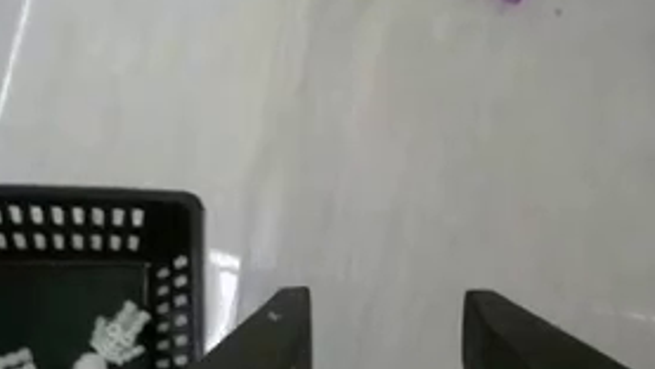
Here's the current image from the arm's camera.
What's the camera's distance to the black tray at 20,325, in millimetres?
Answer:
Roughly 285 mm from the viewpoint.
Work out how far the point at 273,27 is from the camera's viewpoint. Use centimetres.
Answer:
The depth is 35.8 cm.
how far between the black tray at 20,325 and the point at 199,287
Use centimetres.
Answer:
Best guess: 7.8 cm.
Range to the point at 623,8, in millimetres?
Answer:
Close to 424 mm.
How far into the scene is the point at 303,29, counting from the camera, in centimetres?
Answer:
Approximately 36.2 cm.
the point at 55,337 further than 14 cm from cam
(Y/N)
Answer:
Y
